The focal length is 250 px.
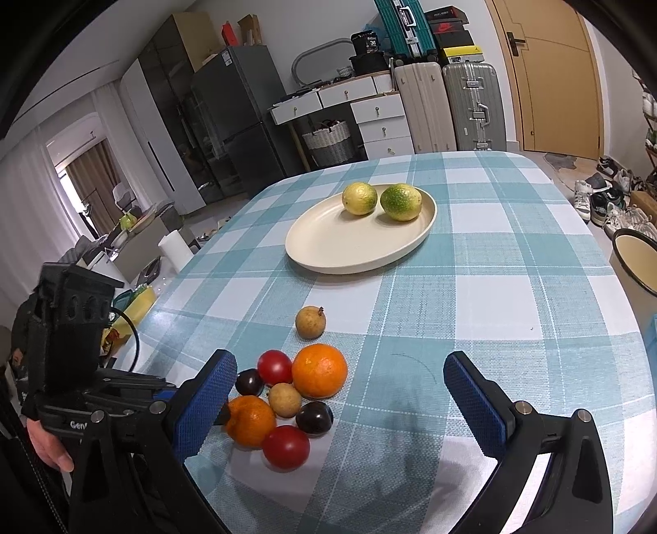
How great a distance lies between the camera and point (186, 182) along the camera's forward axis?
2.745 metres

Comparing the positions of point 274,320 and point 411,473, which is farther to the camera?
point 274,320

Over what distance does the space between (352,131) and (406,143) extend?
52.9 cm

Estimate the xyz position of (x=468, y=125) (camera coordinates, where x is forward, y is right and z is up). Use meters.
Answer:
(1.387, 0.929, 1.145)

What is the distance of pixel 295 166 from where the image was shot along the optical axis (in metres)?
2.397

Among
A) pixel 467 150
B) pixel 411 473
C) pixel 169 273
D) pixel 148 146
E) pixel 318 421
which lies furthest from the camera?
pixel 148 146

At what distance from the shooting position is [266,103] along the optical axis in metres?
1.948

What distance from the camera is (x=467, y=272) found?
0.232 metres

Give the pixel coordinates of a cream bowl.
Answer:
(635, 263)

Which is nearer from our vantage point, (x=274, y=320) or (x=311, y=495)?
(x=311, y=495)

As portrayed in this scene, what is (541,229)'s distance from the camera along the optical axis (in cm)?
23.7

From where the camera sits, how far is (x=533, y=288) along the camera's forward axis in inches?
7.42

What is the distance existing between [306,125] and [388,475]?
8.343ft

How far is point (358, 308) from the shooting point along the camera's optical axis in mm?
244

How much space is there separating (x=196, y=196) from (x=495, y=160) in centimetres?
351.4

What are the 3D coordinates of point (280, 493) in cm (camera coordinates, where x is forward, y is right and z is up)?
(13.0, -4.3, -15.0)

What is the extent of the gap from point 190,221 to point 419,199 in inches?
144.21

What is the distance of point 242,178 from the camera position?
2529 mm
